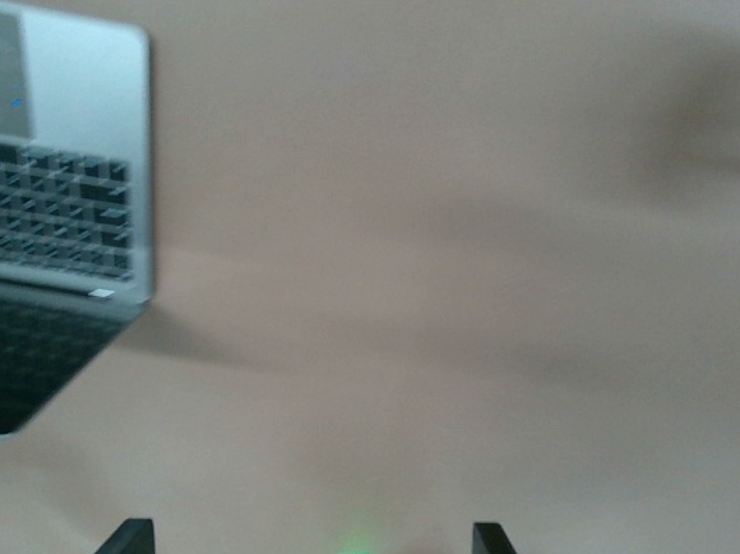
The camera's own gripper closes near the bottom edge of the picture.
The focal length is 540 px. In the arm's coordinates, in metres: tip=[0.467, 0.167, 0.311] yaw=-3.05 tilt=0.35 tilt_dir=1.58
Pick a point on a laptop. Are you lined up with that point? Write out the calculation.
Laptop: pixel (30, 170)
Spot straight below the gripper: (346, 237)
Offset right in the image: about -0.245 m
Offset up in the image: about 0.059 m
Image right, in the arm's axes = (cos(yaw), sin(yaw)) = (cos(-3.05), sin(-3.05)) = (-0.996, -0.091)
Image up, in the arm's axes = (-sin(yaw), cos(yaw)) = (0.091, -0.996)
Move = offset right * image right + offset up * image up = -0.245 * (-0.996, -0.091) + 0.059 * (0.091, -0.996) = (0.249, -0.036) m
Goal = tip + move = (0.467, 0.167) + (0.249, -0.036) = (0.716, 0.131) m
Distance to move = sqrt(0.249^2 + (-0.036)^2) = 0.252 m
Lined up (within 0.02 m)? 0.252 >= 0.02, so no
